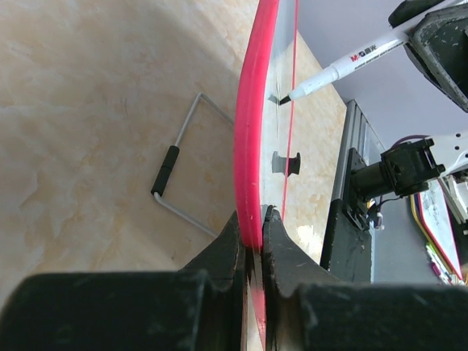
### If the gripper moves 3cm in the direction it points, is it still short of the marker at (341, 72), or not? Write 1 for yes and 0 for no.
1

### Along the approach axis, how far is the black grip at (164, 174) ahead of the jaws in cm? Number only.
9.8

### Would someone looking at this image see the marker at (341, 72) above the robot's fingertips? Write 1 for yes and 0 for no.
1

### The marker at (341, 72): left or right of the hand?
right

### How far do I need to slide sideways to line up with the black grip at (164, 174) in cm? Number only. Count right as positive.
-8.1

